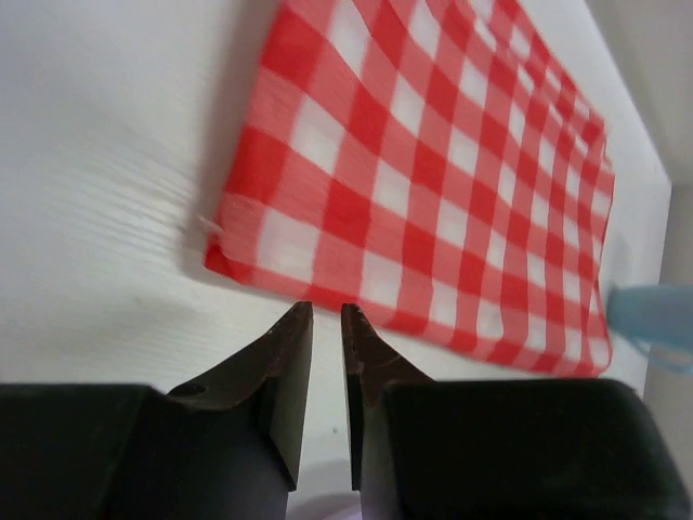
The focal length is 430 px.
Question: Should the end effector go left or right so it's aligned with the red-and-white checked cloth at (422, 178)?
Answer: Right, no doubt.

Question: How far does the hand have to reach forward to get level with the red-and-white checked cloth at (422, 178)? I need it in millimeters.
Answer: The red-and-white checked cloth at (422, 178) is 132 mm ahead.

